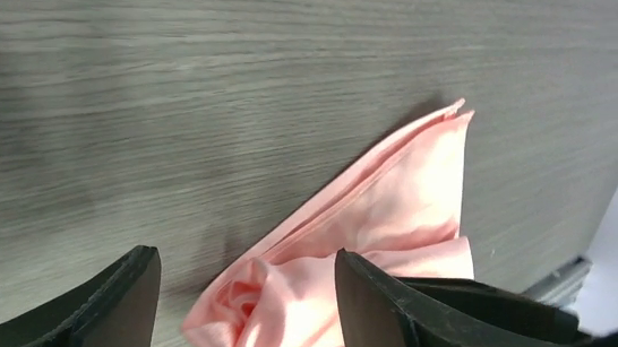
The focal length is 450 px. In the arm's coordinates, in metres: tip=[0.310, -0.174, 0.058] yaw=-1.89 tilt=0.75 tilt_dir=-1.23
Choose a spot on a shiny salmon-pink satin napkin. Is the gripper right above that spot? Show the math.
Shiny salmon-pink satin napkin: pixel (264, 319)
Where the gripper would land: (180, 208)
Error right in the image ≈ 0.019 m
Error up in the image ≈ -0.045 m
Image right, in the arm's axes = (cos(yaw), sin(yaw)) = (cos(-1.89), sin(-1.89)) = (-0.314, -0.949)
Image up, in the arm's axes = (-sin(yaw), cos(yaw)) = (0.949, -0.314)
Move = error right * image right + error up * image up = 0.019 * (-0.314, -0.949) + (-0.045) * (0.949, -0.314) = (-0.049, -0.004) m
Target = tip + move = (0.310, -0.174) + (-0.049, -0.004) = (0.261, -0.178) m
Length of the move = sqrt((-0.049)^2 + (-0.004)^2) = 0.049 m
Lined up (within 0.02 m)? 0.049 >= 0.02, so no
